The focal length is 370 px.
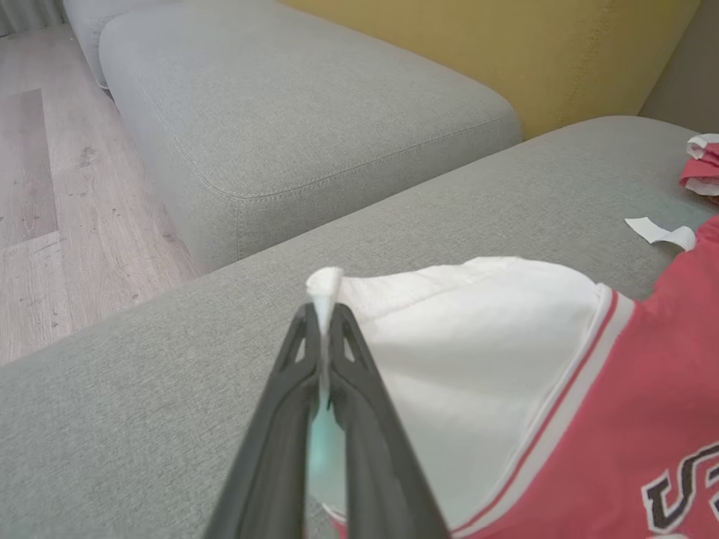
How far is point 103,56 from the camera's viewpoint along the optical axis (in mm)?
950

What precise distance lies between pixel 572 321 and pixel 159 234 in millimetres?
939

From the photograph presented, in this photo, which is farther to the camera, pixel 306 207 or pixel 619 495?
pixel 306 207

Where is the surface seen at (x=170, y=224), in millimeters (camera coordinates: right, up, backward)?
(-486, 116, -899)

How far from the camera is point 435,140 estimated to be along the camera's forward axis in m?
0.551

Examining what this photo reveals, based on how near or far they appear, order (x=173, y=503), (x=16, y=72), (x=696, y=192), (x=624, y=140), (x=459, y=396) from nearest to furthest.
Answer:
(x=459, y=396) → (x=173, y=503) → (x=696, y=192) → (x=624, y=140) → (x=16, y=72)

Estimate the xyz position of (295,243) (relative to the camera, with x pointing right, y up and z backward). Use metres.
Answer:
(-0.060, 0.024, -0.337)

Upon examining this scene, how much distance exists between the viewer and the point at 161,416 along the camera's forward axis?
0.198 metres

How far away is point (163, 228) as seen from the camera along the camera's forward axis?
0.890 meters

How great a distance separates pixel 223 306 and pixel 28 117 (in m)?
1.739

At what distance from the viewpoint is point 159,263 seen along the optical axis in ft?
2.635

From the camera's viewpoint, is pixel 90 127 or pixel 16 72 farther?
pixel 16 72

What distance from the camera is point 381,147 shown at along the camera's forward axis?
51.3 cm

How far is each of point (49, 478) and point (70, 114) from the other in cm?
169.5

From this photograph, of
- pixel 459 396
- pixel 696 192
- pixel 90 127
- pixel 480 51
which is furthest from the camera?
pixel 90 127

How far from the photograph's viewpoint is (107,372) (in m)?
0.223

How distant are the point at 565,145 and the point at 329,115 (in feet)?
1.018

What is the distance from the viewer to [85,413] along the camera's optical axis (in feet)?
0.653

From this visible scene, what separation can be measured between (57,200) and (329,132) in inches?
36.69

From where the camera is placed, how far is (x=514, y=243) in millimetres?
314

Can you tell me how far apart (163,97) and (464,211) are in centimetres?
55.7

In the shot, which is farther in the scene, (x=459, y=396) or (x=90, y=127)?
(x=90, y=127)

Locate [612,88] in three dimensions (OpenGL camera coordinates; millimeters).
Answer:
(429, 308, -662)
